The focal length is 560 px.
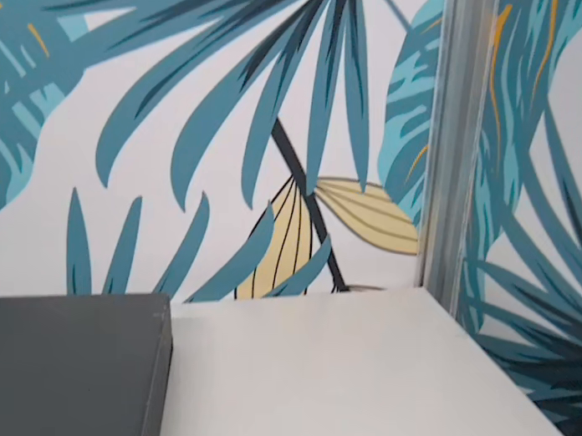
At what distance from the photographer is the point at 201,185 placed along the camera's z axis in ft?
1.743

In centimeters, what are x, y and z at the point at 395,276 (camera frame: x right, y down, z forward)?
(11.1, 6.1, 59.7)

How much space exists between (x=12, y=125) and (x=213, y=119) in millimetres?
165

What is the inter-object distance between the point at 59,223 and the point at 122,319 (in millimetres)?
164

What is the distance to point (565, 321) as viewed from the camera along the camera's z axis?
1.361 ft

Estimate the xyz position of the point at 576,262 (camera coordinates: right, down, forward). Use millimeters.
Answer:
(205, 31, 403)

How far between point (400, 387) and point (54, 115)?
1.146 feet

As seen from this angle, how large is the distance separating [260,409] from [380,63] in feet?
1.046

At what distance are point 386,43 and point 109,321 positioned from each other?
33.4 cm

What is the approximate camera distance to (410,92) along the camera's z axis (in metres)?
0.552

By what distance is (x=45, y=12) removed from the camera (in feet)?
1.557

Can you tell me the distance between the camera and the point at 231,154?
53.1cm

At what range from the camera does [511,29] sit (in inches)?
19.22

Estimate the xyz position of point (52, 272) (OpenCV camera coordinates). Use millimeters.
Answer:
(-220, 49, 520)

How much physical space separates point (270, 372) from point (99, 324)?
0.414 feet

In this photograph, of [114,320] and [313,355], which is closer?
[114,320]

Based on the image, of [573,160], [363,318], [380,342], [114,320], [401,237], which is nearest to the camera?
[114,320]

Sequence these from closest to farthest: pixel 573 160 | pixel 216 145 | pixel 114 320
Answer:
pixel 114 320 < pixel 573 160 < pixel 216 145

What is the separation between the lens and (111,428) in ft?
0.902

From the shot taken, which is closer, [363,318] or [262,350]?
[262,350]

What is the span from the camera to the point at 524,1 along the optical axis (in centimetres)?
47.3

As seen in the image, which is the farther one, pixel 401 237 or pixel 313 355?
pixel 401 237

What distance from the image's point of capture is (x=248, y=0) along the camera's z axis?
1.657 ft
